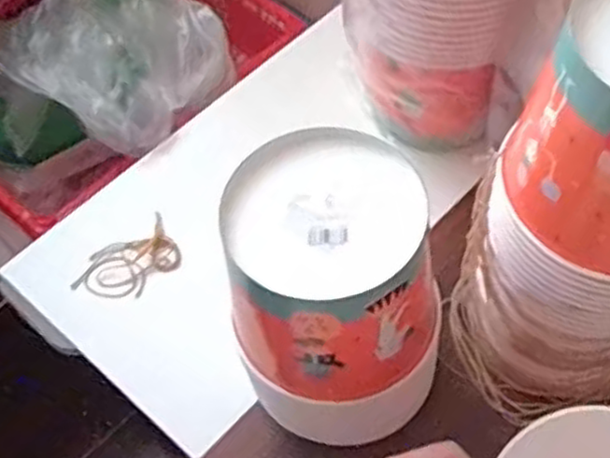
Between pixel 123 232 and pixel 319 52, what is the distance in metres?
0.304

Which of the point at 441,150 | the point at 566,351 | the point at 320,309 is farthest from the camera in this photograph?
the point at 441,150

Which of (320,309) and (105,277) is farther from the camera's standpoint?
(105,277)

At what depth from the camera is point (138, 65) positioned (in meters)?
0.813

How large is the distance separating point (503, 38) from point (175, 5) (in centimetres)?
40.2

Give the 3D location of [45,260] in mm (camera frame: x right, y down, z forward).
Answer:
(-243, 32, 722)

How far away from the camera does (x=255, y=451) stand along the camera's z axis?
61.0 cm

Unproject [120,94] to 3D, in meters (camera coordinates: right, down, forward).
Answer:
(-0.188, -0.136, 0.801)

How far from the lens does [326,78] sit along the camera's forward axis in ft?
2.742

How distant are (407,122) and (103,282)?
1.120 ft

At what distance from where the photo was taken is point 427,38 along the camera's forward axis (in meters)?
0.652

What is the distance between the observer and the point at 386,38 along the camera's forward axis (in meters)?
0.664

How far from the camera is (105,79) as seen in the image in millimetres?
796

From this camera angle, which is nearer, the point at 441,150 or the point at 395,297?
the point at 395,297

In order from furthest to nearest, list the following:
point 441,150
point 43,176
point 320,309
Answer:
point 43,176
point 441,150
point 320,309

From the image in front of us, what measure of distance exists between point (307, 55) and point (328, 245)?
446 millimetres

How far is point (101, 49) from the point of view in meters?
0.800

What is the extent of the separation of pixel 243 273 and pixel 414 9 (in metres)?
0.306

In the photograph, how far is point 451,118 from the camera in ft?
2.421

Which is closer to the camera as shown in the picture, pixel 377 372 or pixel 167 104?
pixel 377 372

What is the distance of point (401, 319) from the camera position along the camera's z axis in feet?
1.556

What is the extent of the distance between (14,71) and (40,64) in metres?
0.032

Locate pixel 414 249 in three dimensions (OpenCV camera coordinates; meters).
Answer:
(0.067, 0.013, 0.444)
